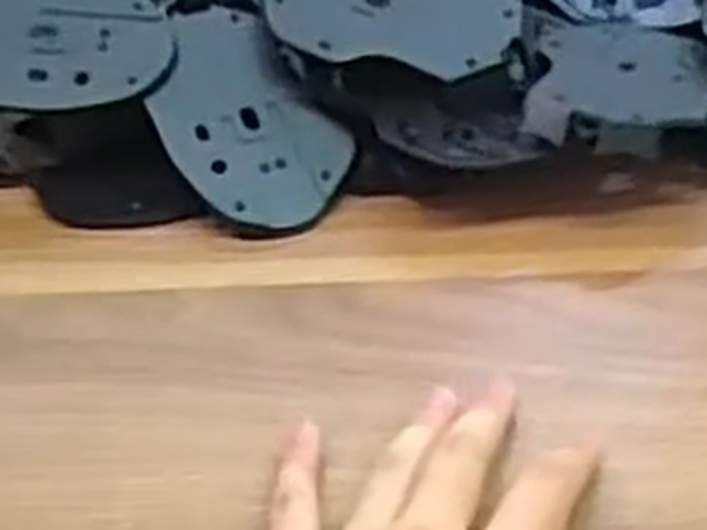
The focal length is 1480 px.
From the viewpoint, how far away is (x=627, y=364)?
52.0 cm

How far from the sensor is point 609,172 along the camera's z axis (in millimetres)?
621

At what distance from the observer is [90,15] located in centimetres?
63.2

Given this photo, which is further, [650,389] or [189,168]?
[189,168]

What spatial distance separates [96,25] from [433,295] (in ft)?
0.63

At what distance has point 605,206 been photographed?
1.994 ft

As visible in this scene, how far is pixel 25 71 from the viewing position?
61.0 centimetres

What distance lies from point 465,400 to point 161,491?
10.5 centimetres

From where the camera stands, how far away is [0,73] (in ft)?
2.00

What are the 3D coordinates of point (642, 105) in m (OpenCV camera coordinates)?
(0.111, -0.061, 0.580)

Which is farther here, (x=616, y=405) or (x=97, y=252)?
(x=97, y=252)

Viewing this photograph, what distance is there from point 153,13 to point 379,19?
0.326 feet

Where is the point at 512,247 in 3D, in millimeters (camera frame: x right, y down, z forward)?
(62, -7, 582)

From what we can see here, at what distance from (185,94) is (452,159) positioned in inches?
4.52

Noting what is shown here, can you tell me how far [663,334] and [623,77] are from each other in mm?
123

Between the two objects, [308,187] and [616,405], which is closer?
[616,405]

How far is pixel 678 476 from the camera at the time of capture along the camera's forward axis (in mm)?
474

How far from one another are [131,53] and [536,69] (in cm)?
16.8

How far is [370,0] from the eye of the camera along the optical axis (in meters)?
0.62

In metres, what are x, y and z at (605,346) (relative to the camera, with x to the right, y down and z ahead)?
(0.089, 0.029, 0.529)

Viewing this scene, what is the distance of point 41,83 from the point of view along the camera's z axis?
607mm
